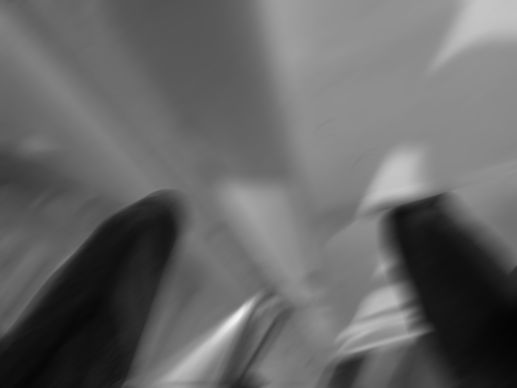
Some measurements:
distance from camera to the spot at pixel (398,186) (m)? 0.089
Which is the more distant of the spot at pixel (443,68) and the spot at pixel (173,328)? spot at pixel (173,328)
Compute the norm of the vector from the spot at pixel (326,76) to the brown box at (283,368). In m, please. 0.473
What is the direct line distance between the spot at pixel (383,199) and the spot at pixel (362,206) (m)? 0.005
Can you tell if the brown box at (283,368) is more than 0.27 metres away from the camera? yes
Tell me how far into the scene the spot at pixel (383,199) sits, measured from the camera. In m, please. 0.085
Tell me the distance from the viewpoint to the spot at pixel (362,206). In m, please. 0.086
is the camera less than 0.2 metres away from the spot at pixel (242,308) no
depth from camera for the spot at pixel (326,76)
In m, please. 0.083
